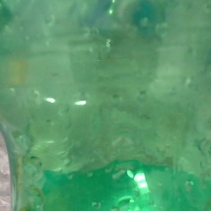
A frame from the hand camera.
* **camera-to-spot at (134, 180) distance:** 4.8 cm.
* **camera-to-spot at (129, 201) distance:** 4.5 cm.
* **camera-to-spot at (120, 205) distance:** 4.5 cm.
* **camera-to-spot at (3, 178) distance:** 26.7 cm.
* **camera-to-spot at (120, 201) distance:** 4.5 cm.
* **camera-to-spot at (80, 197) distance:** 4.7 cm.
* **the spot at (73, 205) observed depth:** 4.6 cm.
